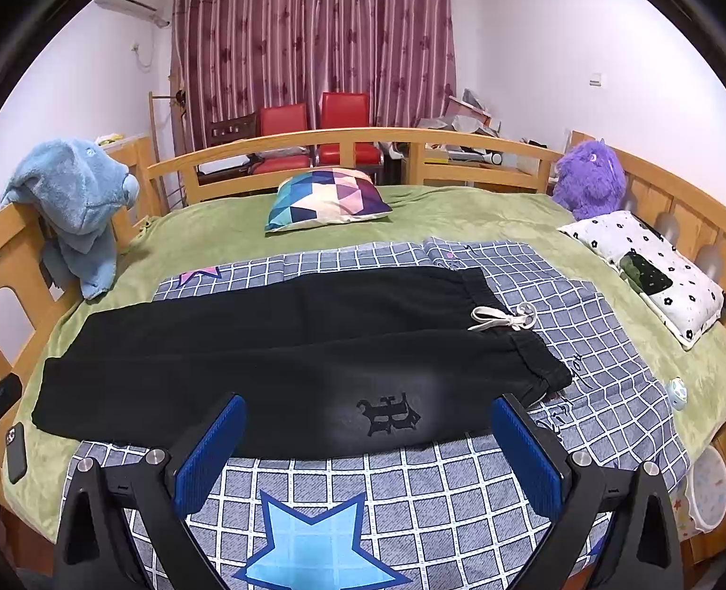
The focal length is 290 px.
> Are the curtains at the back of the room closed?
Yes, they are.
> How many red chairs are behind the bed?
Two.
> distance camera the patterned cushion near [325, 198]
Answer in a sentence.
The distance between the lens and the patterned cushion near [325, 198] is 0.810 metres.
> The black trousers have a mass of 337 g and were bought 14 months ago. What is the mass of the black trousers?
337 g.
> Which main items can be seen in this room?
There are black trousers, a checked blanket, a bed with a wooden frame, pillows, a purple plush, a fluffy blue item, red chairs and curtains.
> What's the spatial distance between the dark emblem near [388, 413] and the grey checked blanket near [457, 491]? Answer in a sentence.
The distance of the dark emblem near [388, 413] from the grey checked blanket near [457, 491] is about 0.125 metres.
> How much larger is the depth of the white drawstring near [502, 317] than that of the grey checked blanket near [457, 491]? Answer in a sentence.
The white drawstring near [502, 317] sits deeper in the scene than the grey checked blanket near [457, 491], by 0.186 metres.
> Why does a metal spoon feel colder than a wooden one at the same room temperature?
Metal conducts heat away from your hand faster than wood does.
